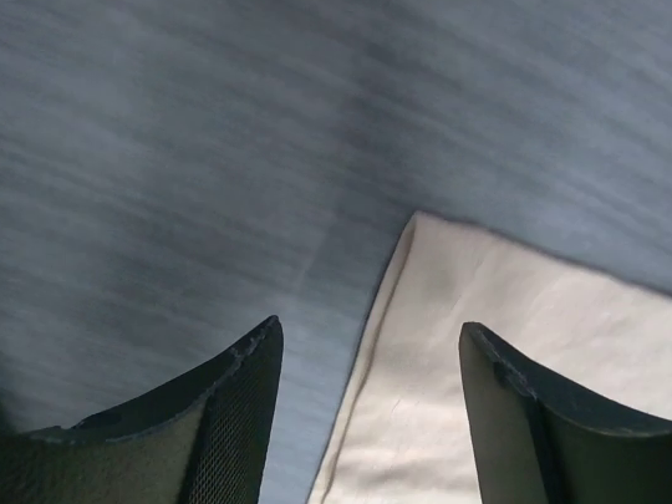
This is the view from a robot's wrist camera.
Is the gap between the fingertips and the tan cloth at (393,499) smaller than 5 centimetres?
No
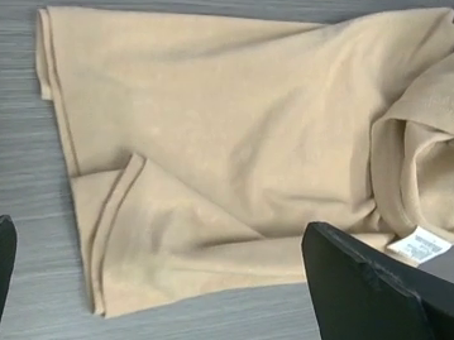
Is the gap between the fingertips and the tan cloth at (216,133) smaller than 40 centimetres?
Yes
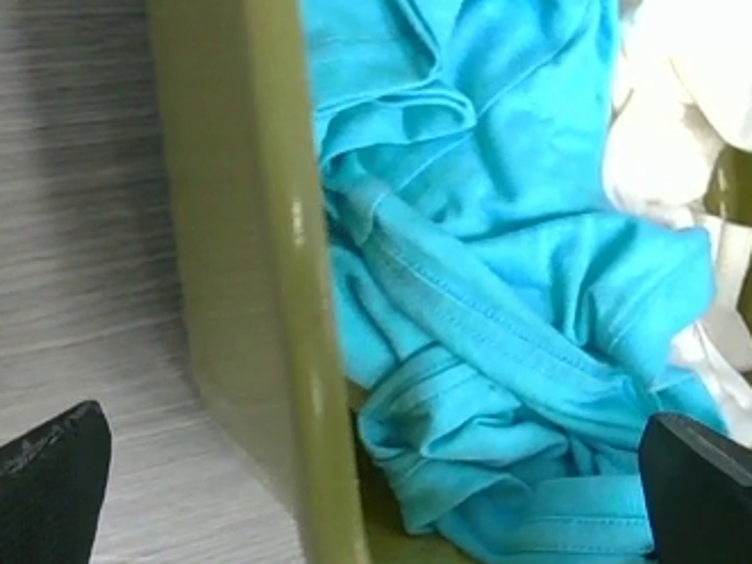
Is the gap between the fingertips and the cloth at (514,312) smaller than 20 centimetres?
Yes
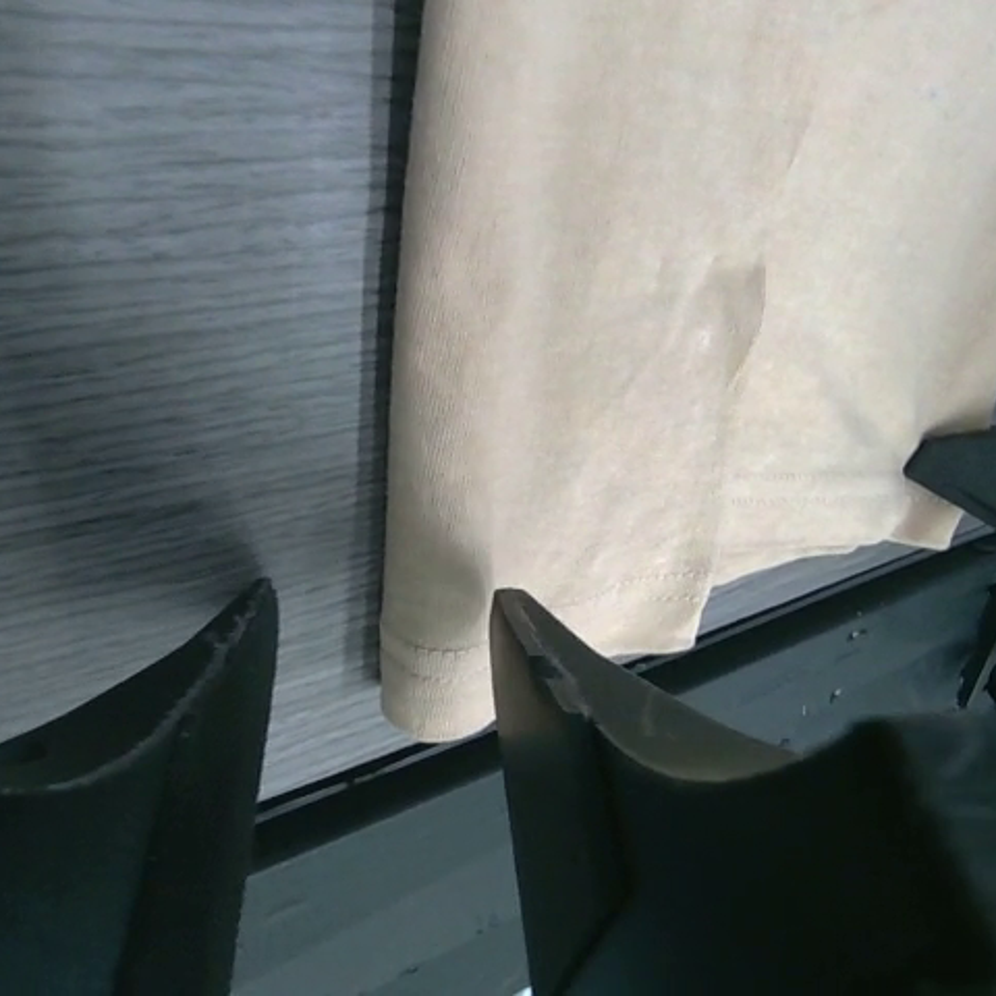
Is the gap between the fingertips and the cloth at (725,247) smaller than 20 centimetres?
Yes
